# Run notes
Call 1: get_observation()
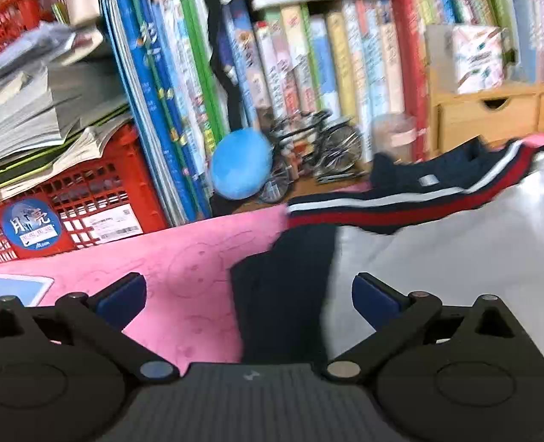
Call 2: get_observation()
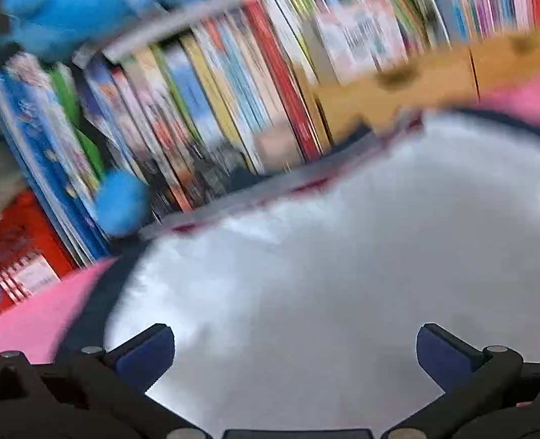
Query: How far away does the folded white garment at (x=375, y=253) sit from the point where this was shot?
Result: ~8.7 inches
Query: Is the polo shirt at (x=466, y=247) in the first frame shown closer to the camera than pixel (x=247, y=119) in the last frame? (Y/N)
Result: Y
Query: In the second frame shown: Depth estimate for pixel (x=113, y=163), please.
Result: ~17.2 inches
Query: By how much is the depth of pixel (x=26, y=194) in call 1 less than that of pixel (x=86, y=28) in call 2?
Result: 3.2 inches
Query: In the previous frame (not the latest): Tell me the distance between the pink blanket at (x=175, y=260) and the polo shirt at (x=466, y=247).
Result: ~10.4 inches
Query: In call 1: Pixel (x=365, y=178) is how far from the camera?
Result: ~15.8 inches
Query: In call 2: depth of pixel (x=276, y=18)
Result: ~17.8 inches
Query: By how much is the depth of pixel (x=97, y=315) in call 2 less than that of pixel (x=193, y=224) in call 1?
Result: 4.6 inches
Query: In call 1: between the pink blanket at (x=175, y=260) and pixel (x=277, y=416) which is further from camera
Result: The pink blanket at (x=175, y=260)
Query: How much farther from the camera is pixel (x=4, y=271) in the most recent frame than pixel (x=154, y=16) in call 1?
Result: 6.6 inches
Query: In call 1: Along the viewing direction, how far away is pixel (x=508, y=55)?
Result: ~14.9 inches
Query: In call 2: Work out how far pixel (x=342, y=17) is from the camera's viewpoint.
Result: ~15.9 inches
